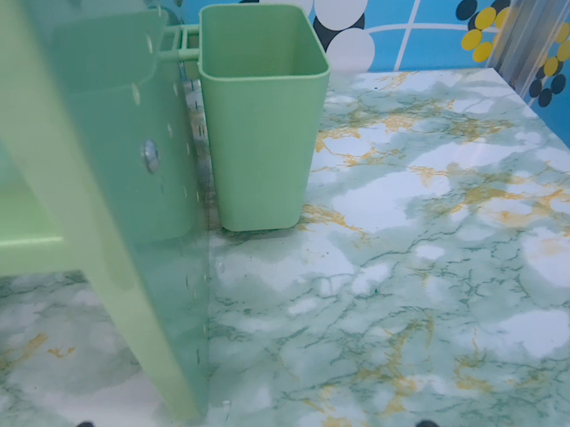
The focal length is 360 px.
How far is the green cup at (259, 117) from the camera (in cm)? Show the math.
Physical size ≈ 5.6 cm
Endpoints: (205, 119), (321, 115)
Apparent size = √((321 − 205)² + (119 − 115)²) = 116 px
Distance from the camera = focal length × physical size / apparent size = 360 × 5.6 / 116 = 17.4 cm
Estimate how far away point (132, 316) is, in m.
0.10
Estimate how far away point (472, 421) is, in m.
0.17
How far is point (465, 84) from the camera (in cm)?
36.8
